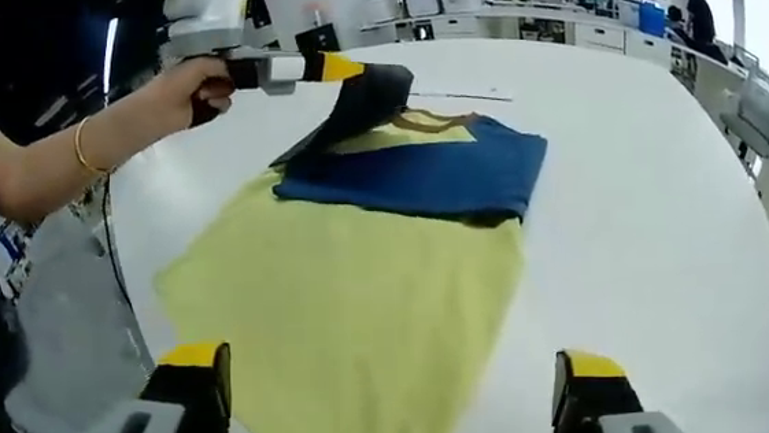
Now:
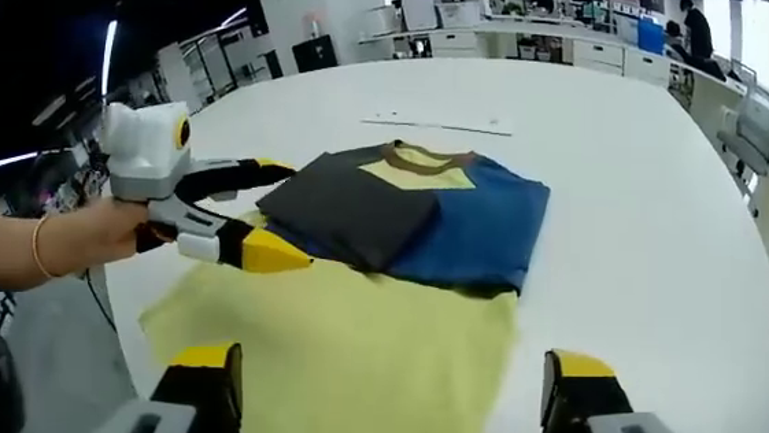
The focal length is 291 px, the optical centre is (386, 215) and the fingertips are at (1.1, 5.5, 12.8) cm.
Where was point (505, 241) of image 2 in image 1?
[506, 181]
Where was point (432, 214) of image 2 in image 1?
[437, 160]
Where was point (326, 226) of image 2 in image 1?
[338, 175]
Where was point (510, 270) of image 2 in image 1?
[513, 203]
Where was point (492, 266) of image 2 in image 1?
[496, 200]
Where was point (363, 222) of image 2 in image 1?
[372, 169]
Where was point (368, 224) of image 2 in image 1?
[376, 171]
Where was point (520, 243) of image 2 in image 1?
[521, 182]
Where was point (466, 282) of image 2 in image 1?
[472, 214]
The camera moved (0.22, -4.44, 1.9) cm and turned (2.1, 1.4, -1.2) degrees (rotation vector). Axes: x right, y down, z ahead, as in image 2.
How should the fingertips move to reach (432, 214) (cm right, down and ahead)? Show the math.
Match in image 1: (437, 160)
Lens distortion: small
With the camera's turn undone = (437, 160) rotated by (-2.1, -1.4, 1.2) degrees = (430, 172)
Shift in y = 172 − 214 = -42 px
Pixels from centre = 172 − 215 = -43 px
Depth = (focal length × move down − pixels from centre × move ahead) ÷ shift = (291 × (-4.44) − (-43) × 1.9) ÷ (-42) = (-1292.04 − (-81.7)) ÷ (-42) = -1210.34 ÷ (-42) = 28.8 cm
Right of the camera = (x − centre x) × depth ÷ focal length = (432 − 386) × 28.8 ÷ 291 = 4.6 cm
Down from the camera = (y − centre y) × depth ÷ focal length = (214 − 215) × 28.8 ÷ 291 = -0.1 cm
Offset = (right, down, depth) − fingertips = (4.6, -0.1, 28.8) − (1.1, 5.5, 12.8) = (3.5, -5.6, 16.0) cm
Between the fingers? no
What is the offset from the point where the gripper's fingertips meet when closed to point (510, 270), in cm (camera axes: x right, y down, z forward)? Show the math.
Match in image 1: (513, 203)
Lens distortion: too large to triangulate
Estimated depth ≈ 21.6 cm
Right of the camera ≈ 10.0 cm
Down from the camera ≈ 4.5 cm
Offset = (right, down, depth) − fingertips = (10.0, 4.5, 21.6) − (1.1, 5.5, 12.8) = (8.9, -1.0, 8.8) cm
Between the fingers? no
